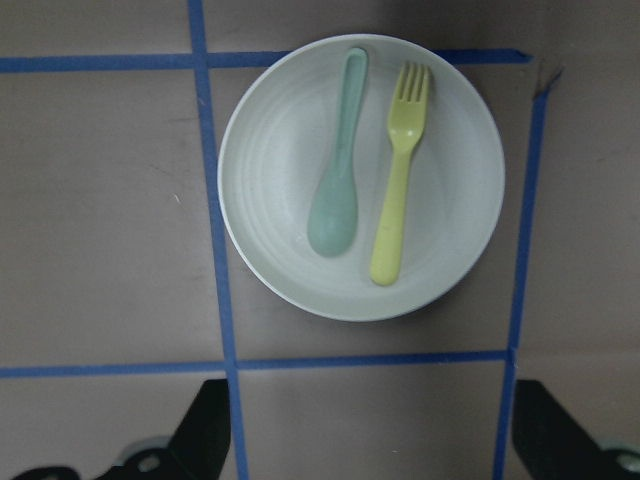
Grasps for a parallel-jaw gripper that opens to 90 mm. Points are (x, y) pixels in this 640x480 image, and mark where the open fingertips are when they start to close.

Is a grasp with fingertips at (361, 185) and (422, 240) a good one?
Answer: Yes

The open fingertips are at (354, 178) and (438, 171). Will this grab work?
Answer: Yes

